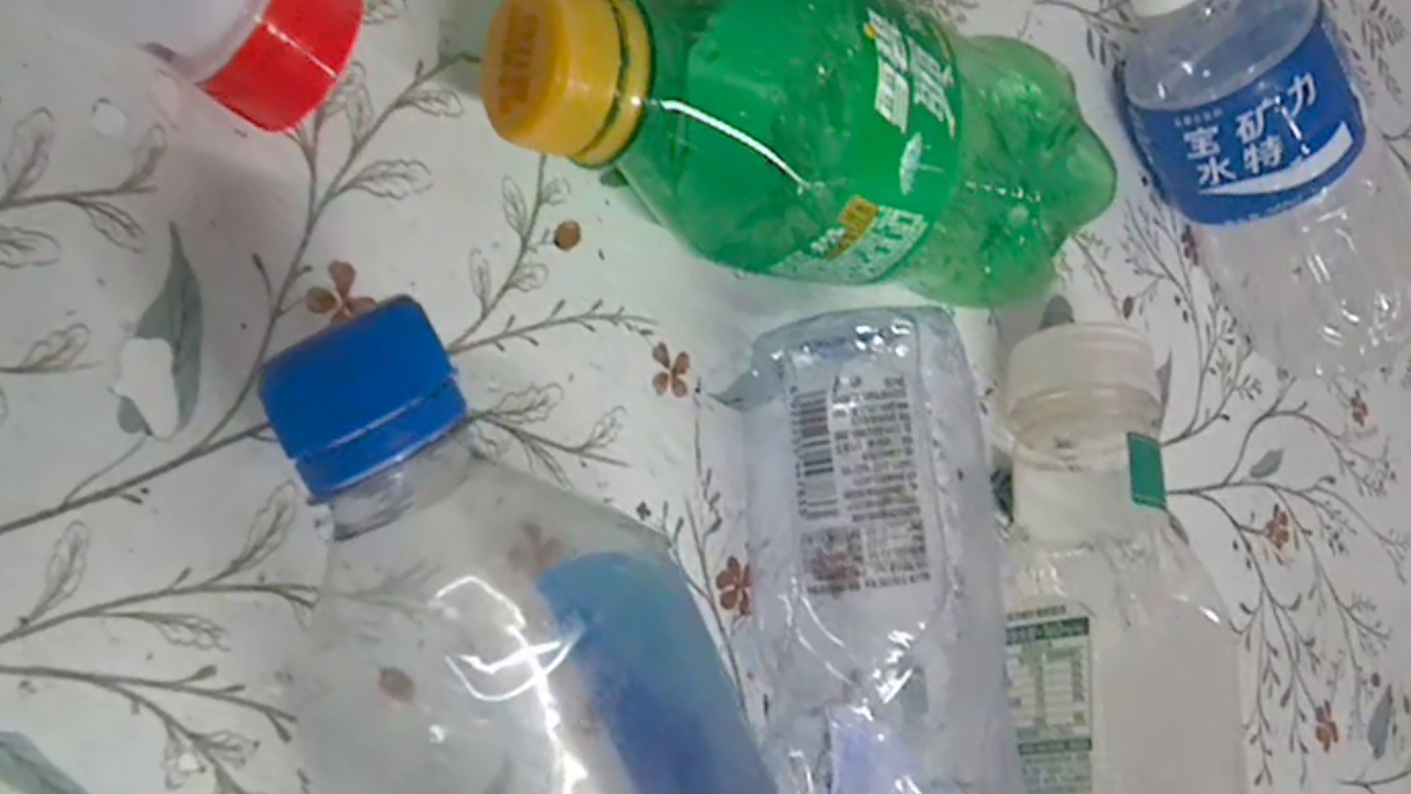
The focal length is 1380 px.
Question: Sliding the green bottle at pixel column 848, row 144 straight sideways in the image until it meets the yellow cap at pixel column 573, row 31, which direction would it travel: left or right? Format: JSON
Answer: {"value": "left"}

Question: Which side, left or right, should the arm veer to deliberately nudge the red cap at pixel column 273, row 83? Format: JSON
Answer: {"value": "left"}

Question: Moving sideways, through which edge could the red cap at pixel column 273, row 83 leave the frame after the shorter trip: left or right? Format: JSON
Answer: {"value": "left"}

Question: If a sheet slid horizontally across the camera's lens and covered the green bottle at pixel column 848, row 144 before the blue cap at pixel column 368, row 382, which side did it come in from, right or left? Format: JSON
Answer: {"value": "right"}

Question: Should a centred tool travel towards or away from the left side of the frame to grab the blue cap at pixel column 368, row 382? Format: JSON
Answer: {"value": "towards"}

